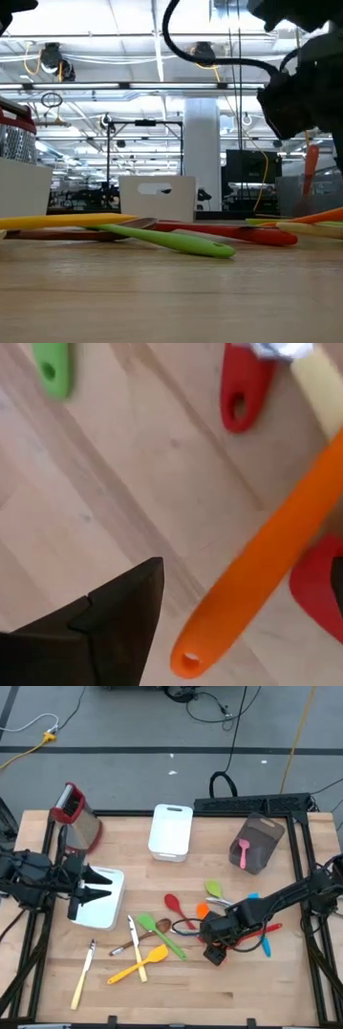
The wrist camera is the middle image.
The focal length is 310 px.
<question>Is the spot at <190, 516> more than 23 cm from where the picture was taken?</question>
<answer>no</answer>
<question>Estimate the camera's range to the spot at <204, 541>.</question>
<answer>13.6 cm</answer>
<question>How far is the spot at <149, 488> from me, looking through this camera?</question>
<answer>14.0 cm</answer>
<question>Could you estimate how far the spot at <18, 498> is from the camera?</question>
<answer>17.7 cm</answer>
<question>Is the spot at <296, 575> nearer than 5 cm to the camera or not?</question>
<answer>no</answer>
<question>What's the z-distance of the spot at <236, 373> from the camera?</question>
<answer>10.1 cm</answer>
